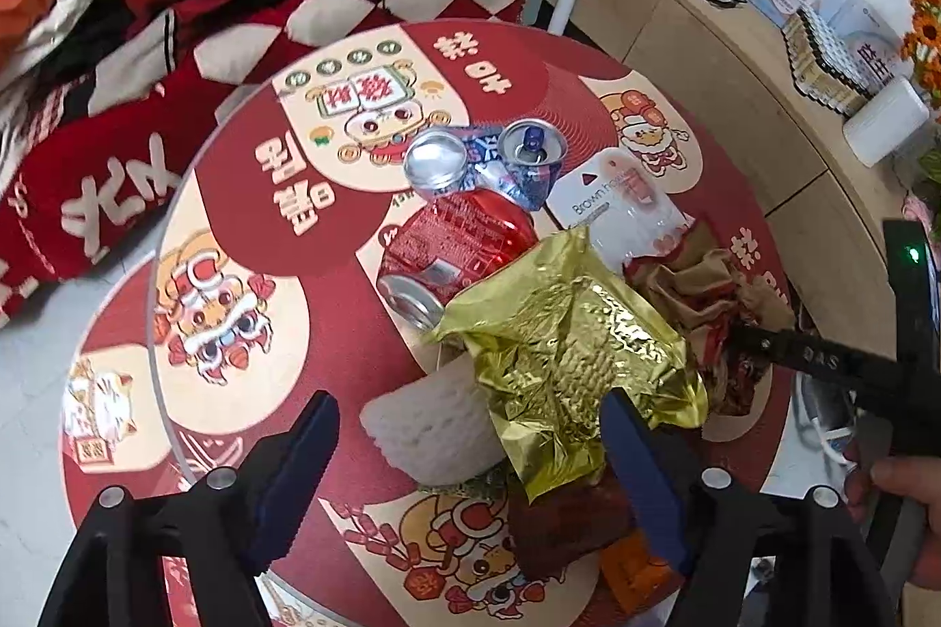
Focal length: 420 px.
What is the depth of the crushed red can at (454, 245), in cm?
26.3
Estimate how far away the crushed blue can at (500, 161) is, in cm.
32.2
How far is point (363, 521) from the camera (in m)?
0.231
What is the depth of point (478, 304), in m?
0.195
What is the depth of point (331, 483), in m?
0.236
